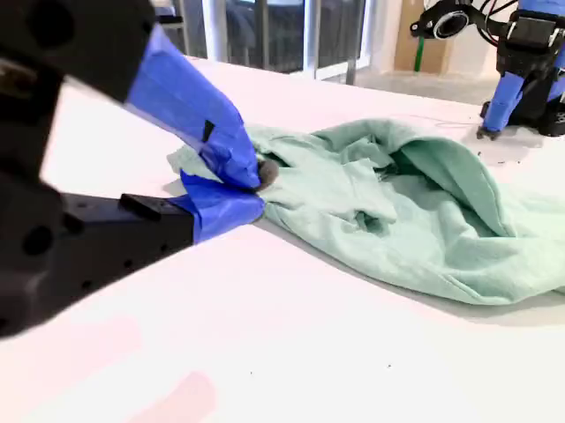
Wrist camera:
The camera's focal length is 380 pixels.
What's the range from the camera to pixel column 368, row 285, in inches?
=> It's about 6.3 inches away.
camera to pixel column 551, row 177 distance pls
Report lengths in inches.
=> It's roughly 10.4 inches from the lens.
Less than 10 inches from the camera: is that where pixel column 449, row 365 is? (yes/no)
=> yes
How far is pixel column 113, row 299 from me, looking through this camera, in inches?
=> Depth: 5.9 inches.
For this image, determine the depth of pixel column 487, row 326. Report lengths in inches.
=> It's 5.7 inches away.
